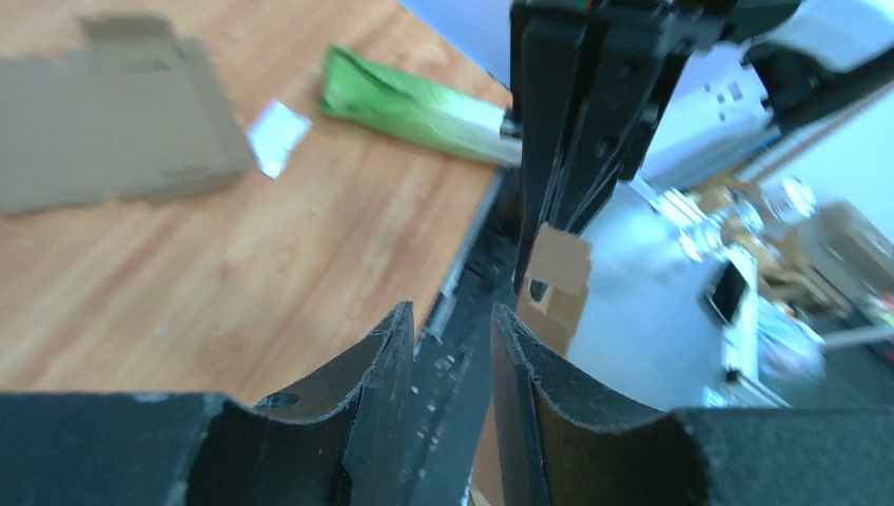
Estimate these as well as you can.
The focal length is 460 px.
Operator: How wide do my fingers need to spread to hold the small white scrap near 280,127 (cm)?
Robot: 5.0 centimeters
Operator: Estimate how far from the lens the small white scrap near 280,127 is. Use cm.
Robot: 52.5 centimeters
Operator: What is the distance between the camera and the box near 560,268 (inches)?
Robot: 7.4 inches
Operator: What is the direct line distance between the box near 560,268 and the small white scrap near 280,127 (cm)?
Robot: 44.5 centimeters
